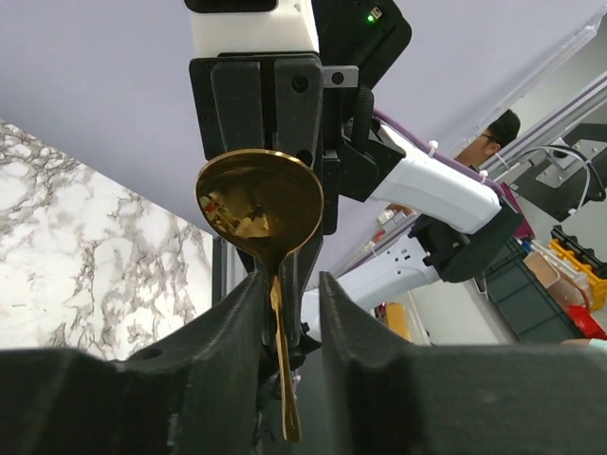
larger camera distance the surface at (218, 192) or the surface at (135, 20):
the surface at (135, 20)
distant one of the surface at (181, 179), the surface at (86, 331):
the surface at (181, 179)
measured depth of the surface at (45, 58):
53.3 centimetres
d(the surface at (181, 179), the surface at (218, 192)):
60.9 centimetres
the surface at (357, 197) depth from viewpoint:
30.5 centimetres
